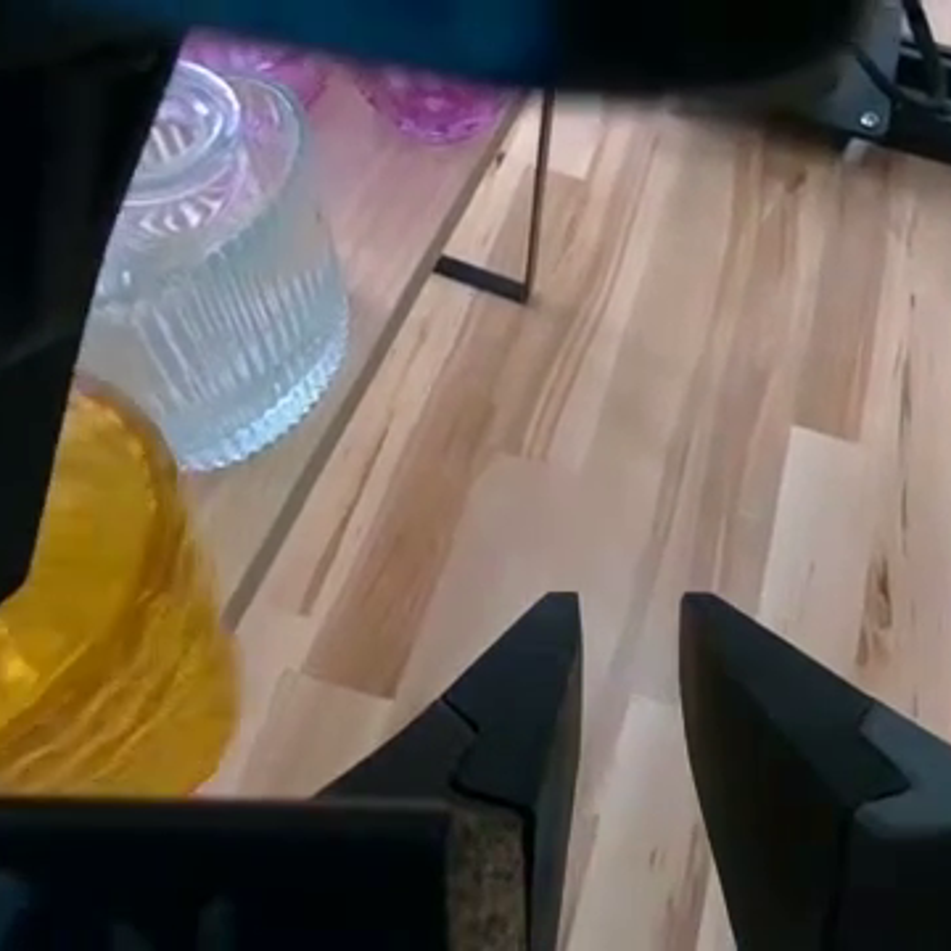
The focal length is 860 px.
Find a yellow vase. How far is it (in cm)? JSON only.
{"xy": [72, 698], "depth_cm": 10.9}
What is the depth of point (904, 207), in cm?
47.4
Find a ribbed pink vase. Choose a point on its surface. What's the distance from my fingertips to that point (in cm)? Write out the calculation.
Where the fingertips would meet: pixel (642, 632), depth ≈ 11.0 cm
Ribbed pink vase: pixel (442, 109), depth ≈ 25.0 cm
Forward = object depth - fingertip depth = 25.0 - 11.0 = 14.0 cm
Right of the fingertips ≈ -4.5 cm
Down from the fingertips ≈ -12.8 cm
Distance = √(forward² + right² + down²) = √(14.0² + (-4.5)² + (-12.8)²) = 19.5 cm
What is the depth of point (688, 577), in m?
0.367
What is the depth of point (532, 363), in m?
0.406
